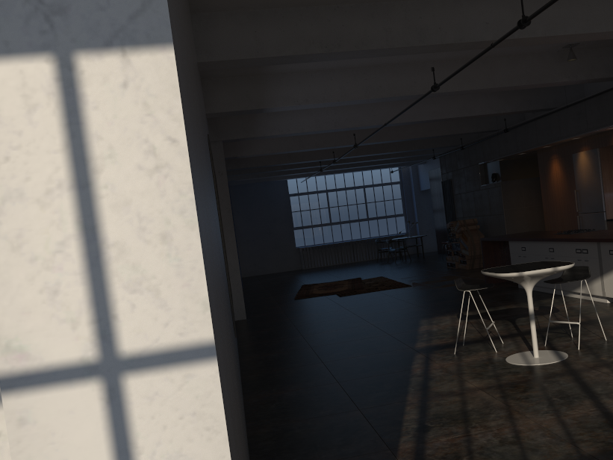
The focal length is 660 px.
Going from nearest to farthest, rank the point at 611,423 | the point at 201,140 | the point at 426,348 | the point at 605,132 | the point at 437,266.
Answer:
the point at 201,140, the point at 611,423, the point at 426,348, the point at 605,132, the point at 437,266

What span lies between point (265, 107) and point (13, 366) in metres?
9.02

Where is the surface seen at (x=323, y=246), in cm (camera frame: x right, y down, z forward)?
(68, 67, 2606)

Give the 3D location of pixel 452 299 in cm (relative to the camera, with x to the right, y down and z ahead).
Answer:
(264, 125, 1181)

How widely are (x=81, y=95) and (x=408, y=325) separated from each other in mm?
8660

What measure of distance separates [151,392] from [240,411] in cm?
218

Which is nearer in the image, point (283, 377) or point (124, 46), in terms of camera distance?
point (124, 46)

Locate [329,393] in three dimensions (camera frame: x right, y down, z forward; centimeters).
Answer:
(23, 159, 635)

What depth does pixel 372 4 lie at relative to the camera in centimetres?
729

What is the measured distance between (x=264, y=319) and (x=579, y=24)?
7577mm

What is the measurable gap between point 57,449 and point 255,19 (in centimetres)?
641

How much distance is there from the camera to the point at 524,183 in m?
16.1

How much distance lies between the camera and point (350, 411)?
5661 mm

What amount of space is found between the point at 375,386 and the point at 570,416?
6.94 ft

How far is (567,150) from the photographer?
13680mm

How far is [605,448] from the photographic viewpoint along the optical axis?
4.00 meters

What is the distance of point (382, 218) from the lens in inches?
1052

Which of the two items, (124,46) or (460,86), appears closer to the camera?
(124,46)

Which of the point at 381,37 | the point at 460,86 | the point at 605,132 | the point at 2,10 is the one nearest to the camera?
the point at 2,10

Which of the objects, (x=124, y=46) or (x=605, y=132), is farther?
(x=605, y=132)

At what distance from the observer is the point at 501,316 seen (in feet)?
30.5

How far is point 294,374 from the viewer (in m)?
7.43

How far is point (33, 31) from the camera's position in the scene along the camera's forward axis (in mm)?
1307
